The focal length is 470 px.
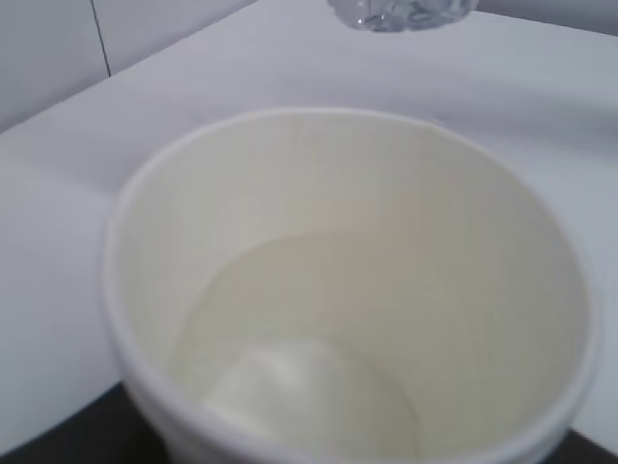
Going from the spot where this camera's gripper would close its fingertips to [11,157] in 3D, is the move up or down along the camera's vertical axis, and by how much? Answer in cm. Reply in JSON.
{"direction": "up", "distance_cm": 7.1}

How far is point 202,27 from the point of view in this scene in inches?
21.52

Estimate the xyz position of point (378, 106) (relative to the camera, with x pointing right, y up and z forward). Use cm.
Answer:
(5.9, 9.5, 41.6)

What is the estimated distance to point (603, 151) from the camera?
14.73 inches

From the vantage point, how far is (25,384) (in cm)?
19.9

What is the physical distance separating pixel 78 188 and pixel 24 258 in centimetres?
6.4

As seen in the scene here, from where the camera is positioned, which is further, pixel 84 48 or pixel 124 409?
pixel 84 48

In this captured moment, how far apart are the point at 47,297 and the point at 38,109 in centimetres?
20.8

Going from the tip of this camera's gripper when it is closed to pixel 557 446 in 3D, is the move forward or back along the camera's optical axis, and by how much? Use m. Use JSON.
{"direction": "back", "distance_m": 0.049}

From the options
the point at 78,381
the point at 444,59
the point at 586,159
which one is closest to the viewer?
the point at 78,381

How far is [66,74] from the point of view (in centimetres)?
39.4

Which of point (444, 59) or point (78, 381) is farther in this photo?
point (444, 59)

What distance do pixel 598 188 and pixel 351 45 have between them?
0.30 metres

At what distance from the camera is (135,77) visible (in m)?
0.43

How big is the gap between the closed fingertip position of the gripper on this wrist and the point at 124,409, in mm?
53

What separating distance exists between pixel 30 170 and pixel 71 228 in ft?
0.24

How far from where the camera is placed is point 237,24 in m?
0.56

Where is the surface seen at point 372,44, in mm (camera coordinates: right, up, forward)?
(69, 190, 533)

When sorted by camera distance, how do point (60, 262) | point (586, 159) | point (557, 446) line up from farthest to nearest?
point (586, 159), point (60, 262), point (557, 446)

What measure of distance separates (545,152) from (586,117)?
86 millimetres

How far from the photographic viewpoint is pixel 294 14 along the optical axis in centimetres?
60.0

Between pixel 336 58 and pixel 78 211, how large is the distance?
0.31 meters

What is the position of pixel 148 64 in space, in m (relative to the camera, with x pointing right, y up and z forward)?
(-0.156, 0.145, 0.459)

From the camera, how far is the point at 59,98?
1.291 feet

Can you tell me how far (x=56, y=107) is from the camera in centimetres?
38.3

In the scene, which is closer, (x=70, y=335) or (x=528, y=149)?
(x=70, y=335)

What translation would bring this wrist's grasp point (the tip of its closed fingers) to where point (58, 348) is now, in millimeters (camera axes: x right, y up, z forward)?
(-114, -27, 92)
